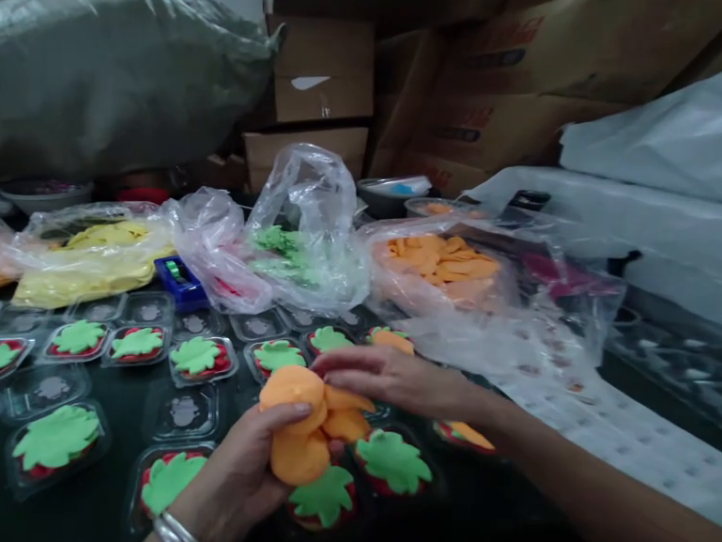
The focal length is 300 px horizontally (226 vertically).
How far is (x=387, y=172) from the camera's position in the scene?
54.59 inches

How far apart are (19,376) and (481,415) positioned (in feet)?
1.64

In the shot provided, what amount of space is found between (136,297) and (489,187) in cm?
103.1

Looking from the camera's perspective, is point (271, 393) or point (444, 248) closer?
point (271, 393)

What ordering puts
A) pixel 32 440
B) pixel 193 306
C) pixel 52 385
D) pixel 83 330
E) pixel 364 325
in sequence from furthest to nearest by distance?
pixel 364 325
pixel 193 306
pixel 83 330
pixel 52 385
pixel 32 440

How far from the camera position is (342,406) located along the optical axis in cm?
28.5

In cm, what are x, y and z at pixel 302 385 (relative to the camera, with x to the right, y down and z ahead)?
(-5.3, 13.9, 28.0)

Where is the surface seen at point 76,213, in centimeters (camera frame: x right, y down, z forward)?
(-59.6, -16.4, 48.2)

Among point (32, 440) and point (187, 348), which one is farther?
point (187, 348)

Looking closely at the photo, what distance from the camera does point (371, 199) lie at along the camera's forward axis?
3.594 feet

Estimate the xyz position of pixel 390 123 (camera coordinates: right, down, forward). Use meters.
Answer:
(0.114, -0.809, 1.319)

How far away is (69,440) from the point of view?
23.3cm

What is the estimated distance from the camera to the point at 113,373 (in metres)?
0.32

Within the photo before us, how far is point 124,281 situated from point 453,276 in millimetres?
672

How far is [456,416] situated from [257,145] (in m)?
1.23

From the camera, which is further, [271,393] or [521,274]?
[521,274]

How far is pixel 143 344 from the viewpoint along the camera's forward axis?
35.6cm

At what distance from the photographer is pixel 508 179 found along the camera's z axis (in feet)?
3.33

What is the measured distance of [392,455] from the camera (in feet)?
1.16

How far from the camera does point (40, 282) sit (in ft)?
1.25

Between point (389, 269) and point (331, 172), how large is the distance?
271mm

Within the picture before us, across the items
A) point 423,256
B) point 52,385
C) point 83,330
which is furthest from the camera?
point 423,256

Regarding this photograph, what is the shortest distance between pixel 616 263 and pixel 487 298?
0.33 meters
